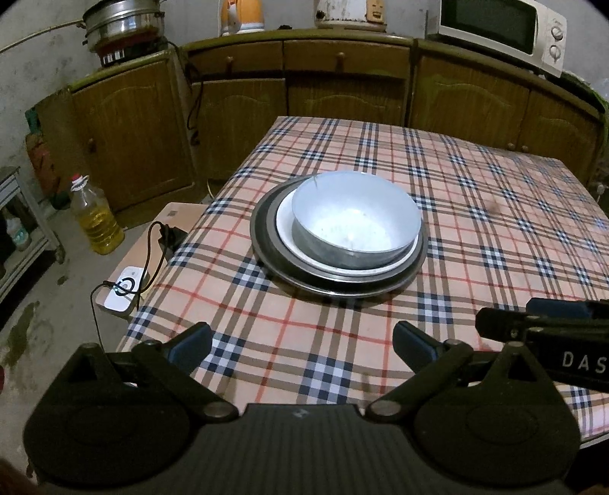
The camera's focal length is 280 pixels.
> The checked tablecloth at pixel 475,213 closer than the wider dark metal plate at pixel 266,248? (Y/N)
N
> If you measured from the camera, would the point at 79,233 or the bowl at pixel 356,221 be closer? Reply in plain English.
The nearer one is the bowl at pixel 356,221.
> The white plate at pixel 285,228 is less than 10cm from camera, true? (Y/N)
N
